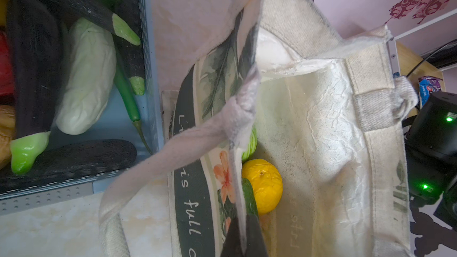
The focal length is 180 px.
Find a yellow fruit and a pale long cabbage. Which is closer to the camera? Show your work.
Yellow fruit: at (261, 172), depth ≈ 25.6 cm
Pale long cabbage: at (92, 64), depth ≈ 20.7 cm
Comparison: 20.7 < 25.6
Closer to the camera: pale long cabbage
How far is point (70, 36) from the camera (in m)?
0.204
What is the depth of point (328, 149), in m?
0.225
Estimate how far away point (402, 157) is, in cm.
18.0
